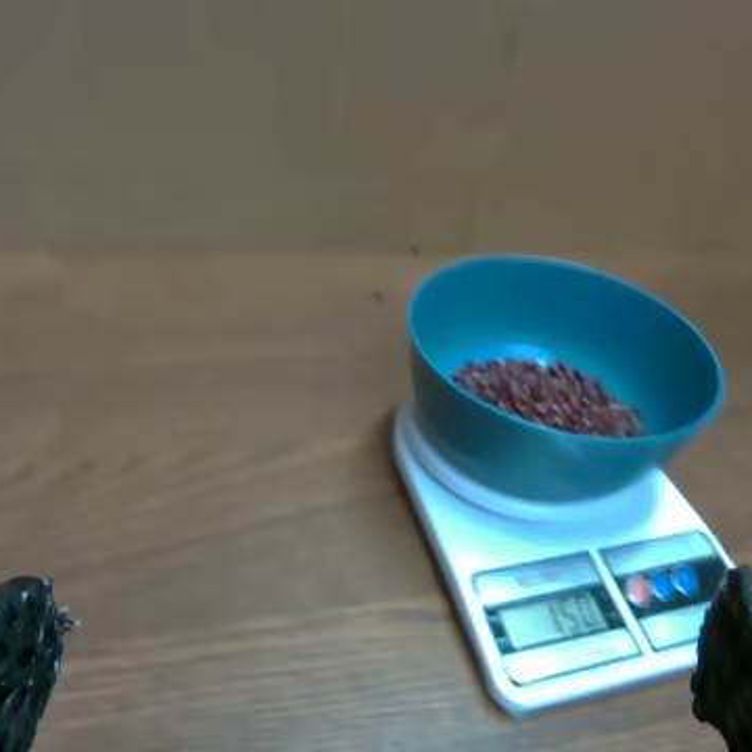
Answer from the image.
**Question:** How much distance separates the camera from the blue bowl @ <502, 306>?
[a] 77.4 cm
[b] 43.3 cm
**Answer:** b

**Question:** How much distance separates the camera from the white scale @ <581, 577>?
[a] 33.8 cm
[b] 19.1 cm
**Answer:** a

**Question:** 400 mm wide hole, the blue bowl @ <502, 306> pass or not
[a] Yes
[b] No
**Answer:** a

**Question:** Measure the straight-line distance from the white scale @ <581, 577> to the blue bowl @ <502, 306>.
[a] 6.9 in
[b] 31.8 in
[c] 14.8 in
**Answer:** a

